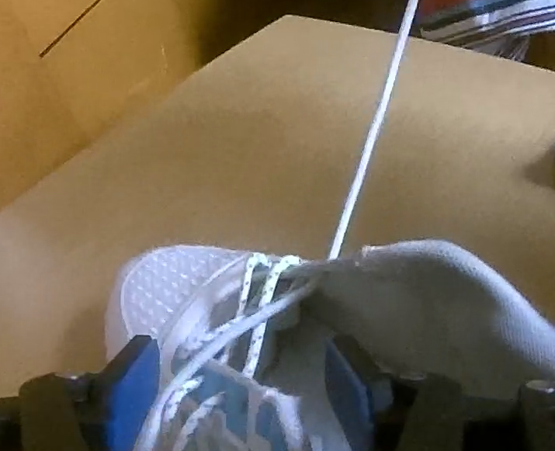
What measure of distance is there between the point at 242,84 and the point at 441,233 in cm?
25.8

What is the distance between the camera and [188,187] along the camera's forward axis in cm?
41.3

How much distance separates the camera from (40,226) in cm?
43.8

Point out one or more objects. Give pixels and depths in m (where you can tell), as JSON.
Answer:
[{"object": "tan table", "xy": [220, 147], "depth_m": 0.437}, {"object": "white lace", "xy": [392, 64]}]

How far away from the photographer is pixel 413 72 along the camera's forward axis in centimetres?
43.2

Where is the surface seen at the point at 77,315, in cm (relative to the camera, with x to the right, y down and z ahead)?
(-12.7, 5.8, 35.0)

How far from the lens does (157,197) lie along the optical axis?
0.417 meters

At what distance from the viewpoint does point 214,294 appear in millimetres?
215

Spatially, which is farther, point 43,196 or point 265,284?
point 43,196

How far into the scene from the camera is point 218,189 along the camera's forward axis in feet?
1.313

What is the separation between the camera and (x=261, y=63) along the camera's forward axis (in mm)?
516

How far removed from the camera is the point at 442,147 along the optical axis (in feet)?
1.178

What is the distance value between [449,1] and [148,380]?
0.584 m

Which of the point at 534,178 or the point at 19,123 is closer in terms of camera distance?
the point at 534,178

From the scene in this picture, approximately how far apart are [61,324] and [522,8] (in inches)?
20.86

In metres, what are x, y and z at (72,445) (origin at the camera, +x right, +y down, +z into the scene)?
(-0.029, 0.031, 0.074)

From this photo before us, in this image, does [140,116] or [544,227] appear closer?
[544,227]

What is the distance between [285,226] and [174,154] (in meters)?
0.142
